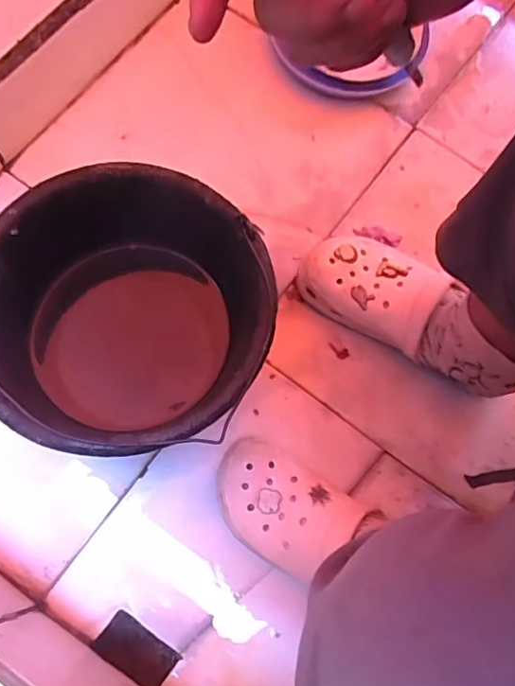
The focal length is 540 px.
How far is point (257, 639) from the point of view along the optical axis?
55.6cm

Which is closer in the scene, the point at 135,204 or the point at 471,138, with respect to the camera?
the point at 135,204

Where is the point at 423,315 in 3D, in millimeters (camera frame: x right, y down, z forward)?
(178, -26, 600)

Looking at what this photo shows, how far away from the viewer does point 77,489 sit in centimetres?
58.3

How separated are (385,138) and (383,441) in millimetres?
406

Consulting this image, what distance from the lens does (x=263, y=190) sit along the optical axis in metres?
0.73

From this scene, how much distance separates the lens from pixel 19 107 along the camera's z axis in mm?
656

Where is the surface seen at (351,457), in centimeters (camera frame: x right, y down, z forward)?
(11.0, 13.6, 62.7)

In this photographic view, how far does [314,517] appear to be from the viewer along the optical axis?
20.99 inches

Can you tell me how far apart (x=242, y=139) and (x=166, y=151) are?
0.11 metres

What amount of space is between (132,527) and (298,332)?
309 millimetres

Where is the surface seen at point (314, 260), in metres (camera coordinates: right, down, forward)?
(0.064, -0.091, 0.637)

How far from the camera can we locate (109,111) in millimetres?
737

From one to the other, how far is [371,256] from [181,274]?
227 mm

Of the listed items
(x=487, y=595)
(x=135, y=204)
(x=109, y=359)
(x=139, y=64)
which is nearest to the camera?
(x=487, y=595)

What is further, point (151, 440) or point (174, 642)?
point (174, 642)

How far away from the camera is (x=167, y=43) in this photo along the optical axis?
0.79 m

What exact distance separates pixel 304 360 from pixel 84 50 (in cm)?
46.9

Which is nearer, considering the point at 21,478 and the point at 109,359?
the point at 21,478

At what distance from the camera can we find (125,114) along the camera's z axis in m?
0.75

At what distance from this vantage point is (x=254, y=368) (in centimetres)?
46.2

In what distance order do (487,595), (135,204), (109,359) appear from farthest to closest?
(109,359), (135,204), (487,595)

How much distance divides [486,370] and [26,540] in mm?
539
